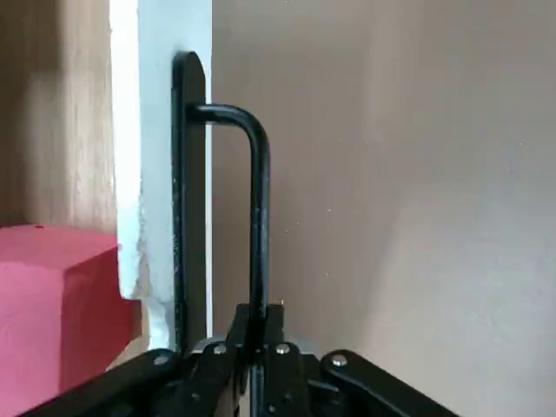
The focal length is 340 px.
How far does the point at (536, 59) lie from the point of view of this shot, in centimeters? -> The range from the camera to the point at (536, 59) is 27.6 cm.
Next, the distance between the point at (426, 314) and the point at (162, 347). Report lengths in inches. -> As the crow flies, the point at (426, 314) to the point at (162, 347) is 9.9 in.
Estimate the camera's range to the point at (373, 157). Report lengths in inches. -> The point at (373, 157) lies at roughly 11.4 in from the camera.
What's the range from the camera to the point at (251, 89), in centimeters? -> The point at (251, 89) appears at a camera distance of 28.5 cm.
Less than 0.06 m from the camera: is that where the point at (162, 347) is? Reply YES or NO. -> NO
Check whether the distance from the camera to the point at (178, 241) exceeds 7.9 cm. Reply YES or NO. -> YES
